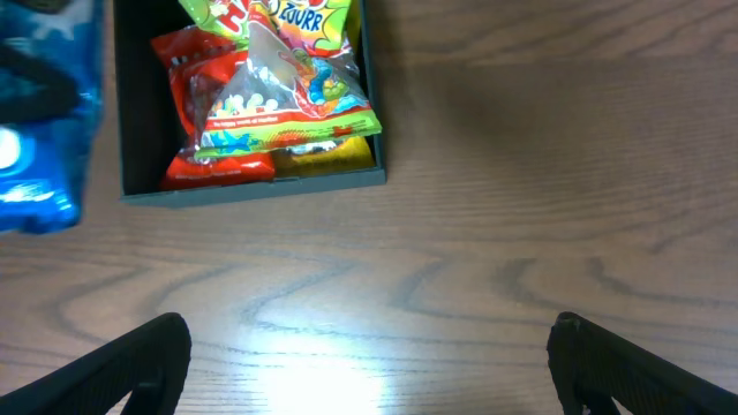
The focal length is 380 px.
Operator: Give the depth of the spot at pixel (608, 24) relative to the camera. Reply in plain English.
Robot: The depth is 0.342 m.
Operator: Need the closer of the spot at pixel (287, 171) and the spot at pixel (112, 75) to the camera. Reply in plain English.
Robot: Should be the spot at pixel (287, 171).
Operator: please estimate depth for the spot at pixel (688, 83)
Reply in plain English.
Robot: Approximately 0.333 m.
Operator: What is the distance between the spot at pixel (66, 117) and the spot at pixel (74, 140), measured point to point? Reply in plain English.
Robot: Looks like 0.012 m.
